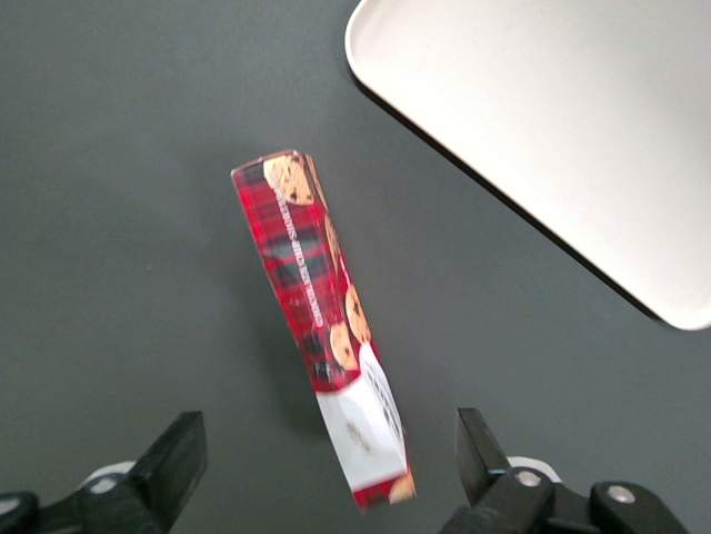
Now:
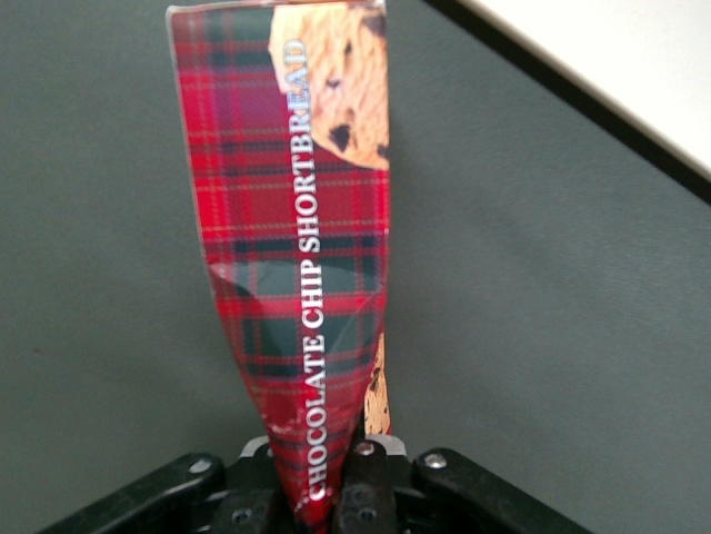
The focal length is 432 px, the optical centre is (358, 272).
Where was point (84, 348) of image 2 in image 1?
[205, 293]
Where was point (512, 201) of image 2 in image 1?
[438, 225]
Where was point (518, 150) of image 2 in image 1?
[441, 200]
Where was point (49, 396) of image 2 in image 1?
[182, 319]
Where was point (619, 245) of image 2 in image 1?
[494, 251]
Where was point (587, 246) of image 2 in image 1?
[477, 251]
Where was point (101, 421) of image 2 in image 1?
[209, 334]
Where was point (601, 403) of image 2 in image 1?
[485, 338]
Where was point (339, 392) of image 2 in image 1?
moved
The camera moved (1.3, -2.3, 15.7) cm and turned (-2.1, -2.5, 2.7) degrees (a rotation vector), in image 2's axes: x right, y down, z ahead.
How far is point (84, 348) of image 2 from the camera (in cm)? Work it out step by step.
Match in image 1: (205, 293)
Lens distortion: small
With the camera's turn undone = (205, 293) rotated by (2.1, 2.5, -2.7) degrees = (227, 284)
Disparity in x = 227 - 84 = 143 px
Pixels from centre = 227 - 358 = -131 px
Depth = (focal length * move right - pixels from centre * move ahead) / disparity = (432 * 1.3 - (-131) * 15.7) / 143 = (561.6 - (-2056.7)) / 143 = 2618.3 / 143 = 18.3 cm
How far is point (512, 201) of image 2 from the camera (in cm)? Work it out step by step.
Match in image 1: (438, 225)
Lens distortion: small
With the camera's turn undone = (438, 225) rotated by (2.1, 2.5, -2.7) degrees = (455, 204)
Disparity in x = 455 - 512 = -57 px
Pixels from centre = 455 - 358 = 97 px
Depth = (focal length * move right - pixels from centre * move ahead) / disparity = (432 * 1.3 - 97 * 15.7) / (-57) = (561.6 - 1522.9) / (-57) = -961.3 / (-57) = 16.9 cm
